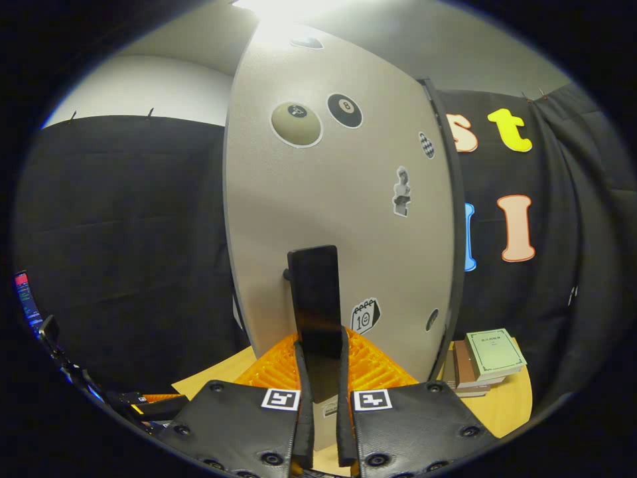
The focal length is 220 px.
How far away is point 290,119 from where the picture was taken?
149 millimetres

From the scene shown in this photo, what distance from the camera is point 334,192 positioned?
172 mm

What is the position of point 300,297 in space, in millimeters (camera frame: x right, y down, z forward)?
(-11, 37, 116)

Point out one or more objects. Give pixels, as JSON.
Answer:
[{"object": "top book", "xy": [495, 352]}, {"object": "paler grey cabinet door", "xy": [338, 219]}]

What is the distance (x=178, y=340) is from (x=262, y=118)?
1138mm

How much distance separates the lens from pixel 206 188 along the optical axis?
87.8cm

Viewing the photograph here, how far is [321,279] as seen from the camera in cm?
12.1

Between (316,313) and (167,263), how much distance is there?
0.948 metres

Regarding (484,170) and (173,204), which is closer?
(484,170)

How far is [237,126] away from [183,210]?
89.2 cm

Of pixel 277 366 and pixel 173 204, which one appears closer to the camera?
pixel 277 366

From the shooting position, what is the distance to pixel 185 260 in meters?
0.834

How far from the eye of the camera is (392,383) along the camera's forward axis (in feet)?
0.248

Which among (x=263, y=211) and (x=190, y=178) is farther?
(x=190, y=178)

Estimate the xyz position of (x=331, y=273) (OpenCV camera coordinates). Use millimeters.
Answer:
(8, 23, 123)

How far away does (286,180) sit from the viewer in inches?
5.78

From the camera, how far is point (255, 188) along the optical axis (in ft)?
0.434

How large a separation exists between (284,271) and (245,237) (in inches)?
1.52
